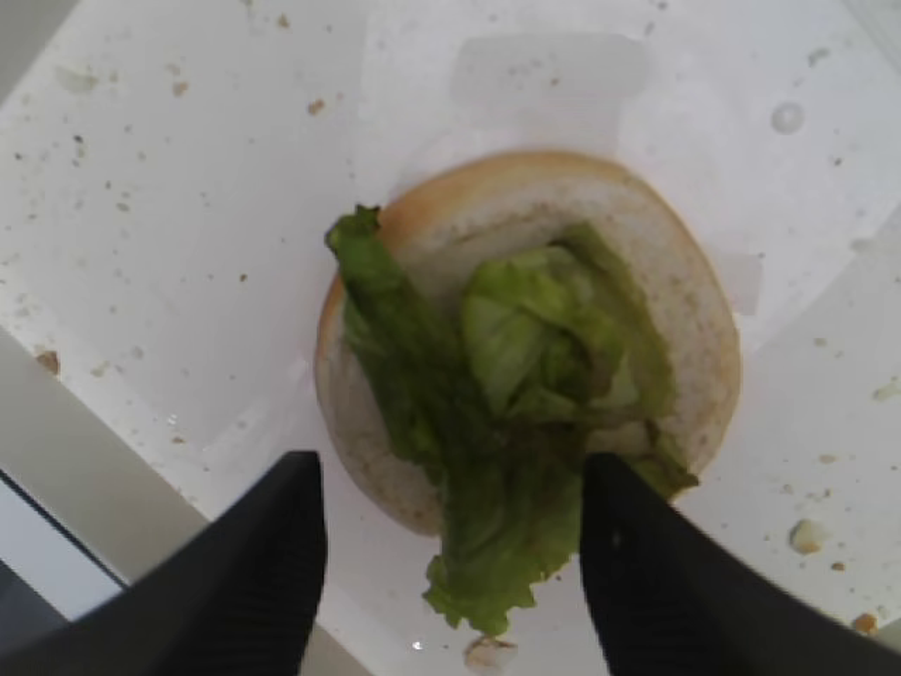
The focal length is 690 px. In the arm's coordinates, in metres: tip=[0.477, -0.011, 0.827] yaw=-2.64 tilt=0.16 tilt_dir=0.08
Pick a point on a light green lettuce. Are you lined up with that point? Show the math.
Light green lettuce: at (521, 409)
Spot straight below the gripper: (459, 482)
Error right in the image ≈ 0.010 m
Error up in the image ≈ 0.012 m
Image right, in the arm's axes = (cos(yaw), sin(yaw)) = (cos(-2.64), sin(-2.64)) = (-0.877, -0.481)
Image up, in the arm's axes = (-sin(yaw), cos(yaw)) = (0.481, -0.877)
Move = error right × image right + error up × image up = 0.010 × (-0.877, -0.481) + 0.012 × (0.481, -0.877) = (-0.003, -0.015) m
Target = tip + move = (0.477, -0.011) + (-0.003, -0.015) = (0.474, -0.026) m
Length of the move = √((-0.003)² + (-0.015)²) = 0.015 m
Lined up (within 0.02 m)? 0.015 < 0.02, so yes
